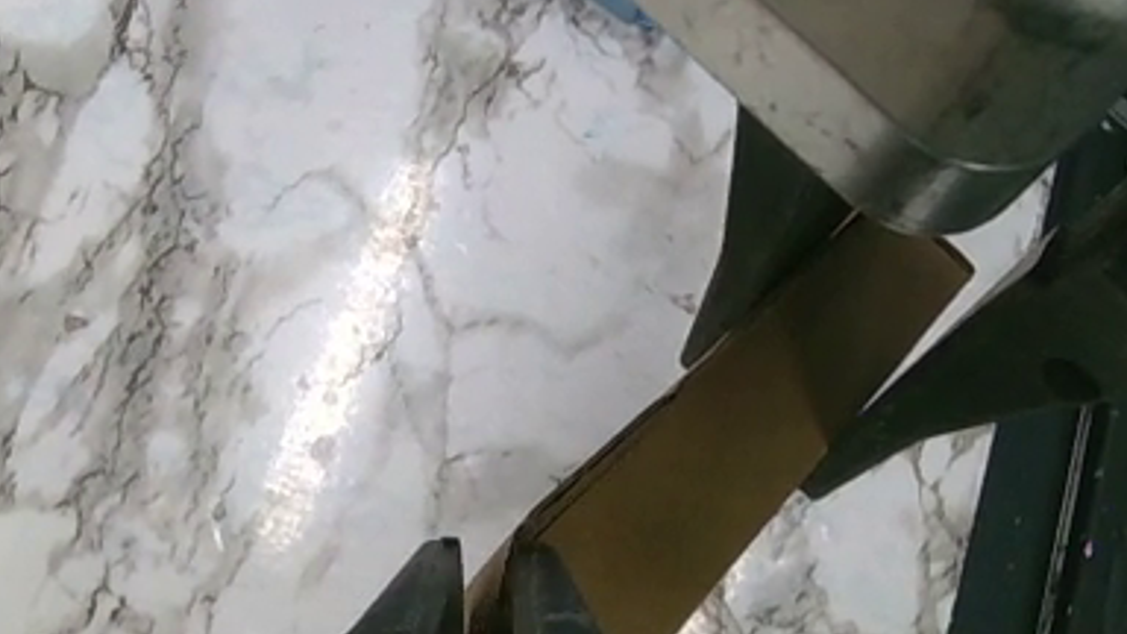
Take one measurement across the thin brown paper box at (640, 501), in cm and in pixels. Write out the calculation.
True size ≈ 2.8 cm
Opposite edges: (589, 460), (725, 571)
Size in the image = √((725 - 589)² + (571 - 460)²) = 176 px
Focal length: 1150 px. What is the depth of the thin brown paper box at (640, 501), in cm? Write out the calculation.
Depth = focal length · true size / size in the image = 1150 · 2.8 / 176 = 18.3 cm
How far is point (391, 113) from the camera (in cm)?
36.4
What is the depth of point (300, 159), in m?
0.355
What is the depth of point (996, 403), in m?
0.159
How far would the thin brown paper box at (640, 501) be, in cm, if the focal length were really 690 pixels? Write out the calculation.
Depth = focal length · true size / size in the image = 690 · 2.8 / 176 = 11.0 cm
